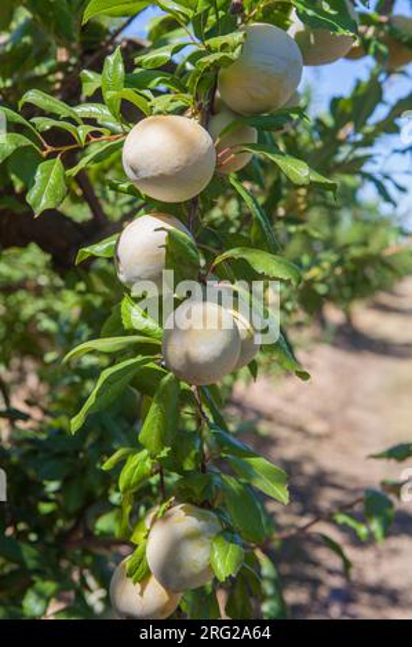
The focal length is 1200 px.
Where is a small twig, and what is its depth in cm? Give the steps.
Location: (79, 145)
Edges: (42, 153), (124, 135)
Apparent size = √((124 − 42)² + (153 − 135)²) = 84 px
Real size ≈ 5.4 cm
Distance from the camera = focal length × real size ÷ apparent size = 1200 × 5.4 ÷ 84 = 77.1 cm
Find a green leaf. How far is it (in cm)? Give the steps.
Location: (110, 346)
Edges: (68, 353), (159, 340)
Apparent size = √((159 − 68)² + (353 − 340)²) = 92 px
Real size ≈ 5.3 cm
Distance from the camera = focal length × real size ÷ apparent size = 1200 × 5.3 ÷ 92 = 69.1 cm
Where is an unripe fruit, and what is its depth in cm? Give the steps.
Location: (170, 157)
Edges: (124, 145), (214, 171)
Apparent size = √((214 − 124)² + (171 − 145)²) = 94 px
Real size ≈ 5.3 cm
Distance from the camera = focal length × real size ÷ apparent size = 1200 × 5.3 ÷ 94 = 67.7 cm
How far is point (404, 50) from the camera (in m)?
0.975
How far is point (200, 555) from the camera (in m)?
0.711
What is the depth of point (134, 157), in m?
0.678
